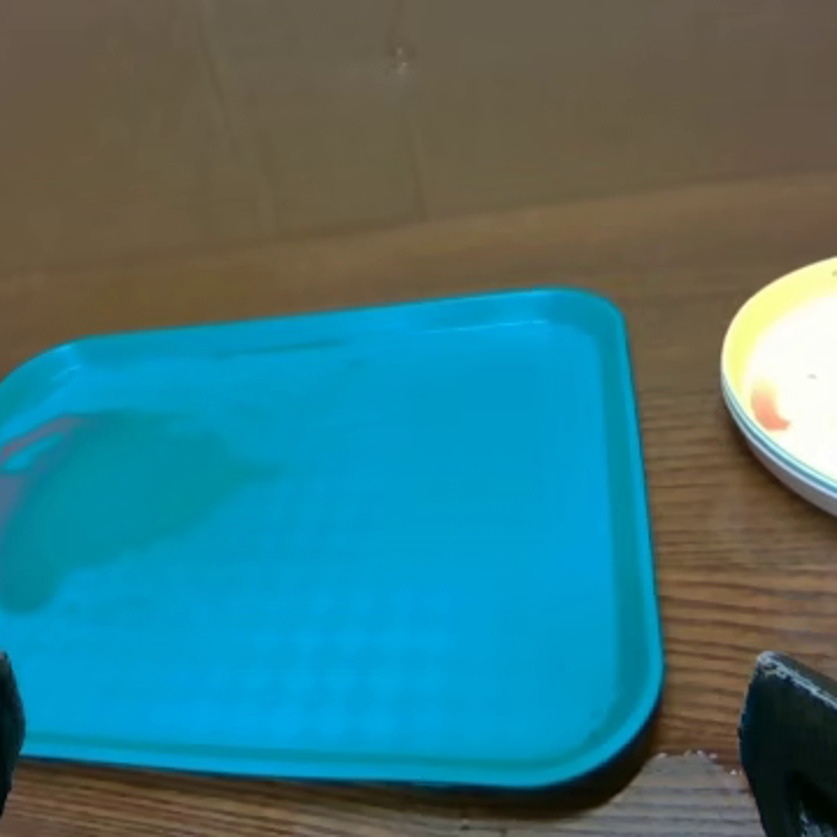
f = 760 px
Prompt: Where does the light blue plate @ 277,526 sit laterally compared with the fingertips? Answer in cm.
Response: Just about 4.9 cm to the left.

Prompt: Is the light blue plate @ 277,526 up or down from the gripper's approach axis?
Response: It's down in the gripper's frame.

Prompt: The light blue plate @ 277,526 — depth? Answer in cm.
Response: The depth is 35.9 cm.

